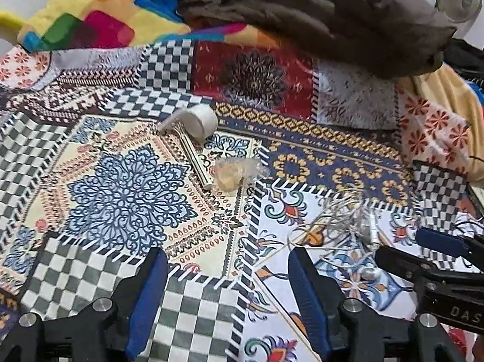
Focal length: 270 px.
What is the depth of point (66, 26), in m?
0.447
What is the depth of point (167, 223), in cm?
24.0
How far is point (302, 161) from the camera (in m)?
0.304
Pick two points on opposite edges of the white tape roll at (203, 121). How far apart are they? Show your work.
Actual size: about 5.7 cm
Edge pixels: (170, 115), (217, 129)
Apparent size = sqrt((217 - 170)^2 + (129 - 115)^2) = 49 px
